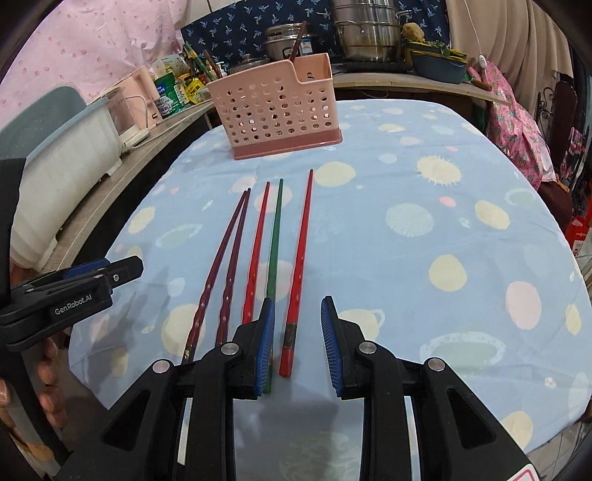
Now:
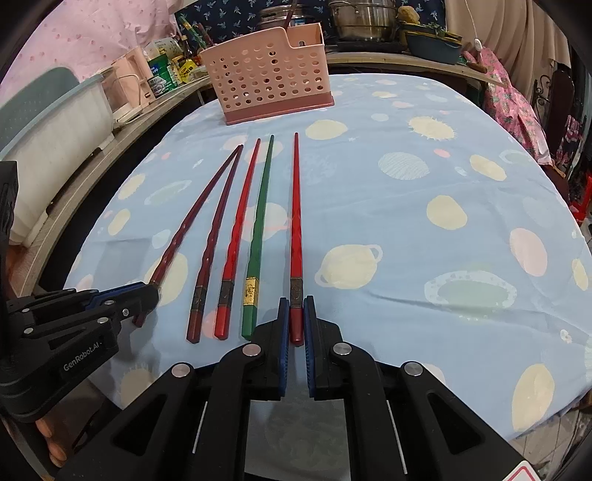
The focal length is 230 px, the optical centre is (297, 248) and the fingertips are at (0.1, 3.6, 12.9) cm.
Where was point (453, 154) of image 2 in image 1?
[459, 202]
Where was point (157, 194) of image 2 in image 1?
[168, 235]
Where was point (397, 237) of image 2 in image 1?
[399, 301]
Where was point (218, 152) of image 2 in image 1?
[227, 195]
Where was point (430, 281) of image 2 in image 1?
[425, 344]
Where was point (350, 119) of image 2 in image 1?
[359, 161]
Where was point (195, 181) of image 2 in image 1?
[206, 227]
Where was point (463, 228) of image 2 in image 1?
[462, 289]
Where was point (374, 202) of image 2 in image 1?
[380, 264]
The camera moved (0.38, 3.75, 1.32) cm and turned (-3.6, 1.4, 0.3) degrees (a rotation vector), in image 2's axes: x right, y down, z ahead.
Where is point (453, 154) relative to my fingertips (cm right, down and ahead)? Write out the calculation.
Match in image 1: (459, 202)
Lens distortion: too large to triangulate
Depth by eye ~ 19.1 cm
Right of the camera ~ 17.0 cm
Down from the camera ~ -10.2 cm
Offset = (right, down, depth) - fingertips = (17.0, -10.2, 19.1) - (0.1, 3.6, 12.9) = (16.9, -13.8, 6.2) cm
Is that point where the fingertips would close? no
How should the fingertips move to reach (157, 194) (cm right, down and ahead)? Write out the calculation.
Match in image 1: (168, 235)
Lens distortion: too large to triangulate
Depth by eye ~ 25.4 cm
Right of the camera ~ -18.4 cm
Down from the camera ~ -7.1 cm
Offset = (right, down, depth) - fingertips = (-18.4, -7.1, 25.4) - (0.1, 3.6, 12.9) = (-18.5, -10.7, 12.5) cm
Is that point where the fingertips would close? no
